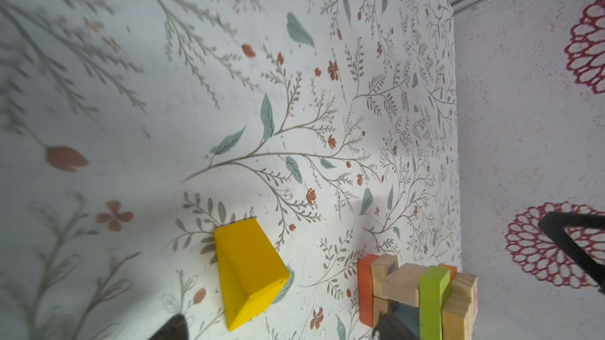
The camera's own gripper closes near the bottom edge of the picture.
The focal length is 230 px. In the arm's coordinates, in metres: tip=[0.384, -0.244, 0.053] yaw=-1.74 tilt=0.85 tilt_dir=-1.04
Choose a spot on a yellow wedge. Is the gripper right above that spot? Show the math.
Yellow wedge: pixel (250, 270)
Going straight down, the gripper lands at: (242, 303)
Offset right in the image ≈ 0.004 m
Offset up in the image ≈ 0.016 m
Image right, in the arm's axes = (cos(yaw), sin(yaw)) = (cos(-1.74), sin(-1.74)) = (-0.168, -0.986)
Image up, in the arm's axes = (-sin(yaw), cos(yaw)) = (0.986, -0.168)
Move = offset right × image right + offset up × image up = 0.004 × (-0.168, -0.986) + 0.016 × (0.986, -0.168) = (0.015, -0.007) m
Goal = tip + move = (0.384, -0.244) + (0.015, -0.007) = (0.399, -0.251) m
Distance to move = √(0.015² + (-0.007)²) = 0.017 m
Lined up (within 0.02 m)? 0.017 < 0.02, so yes
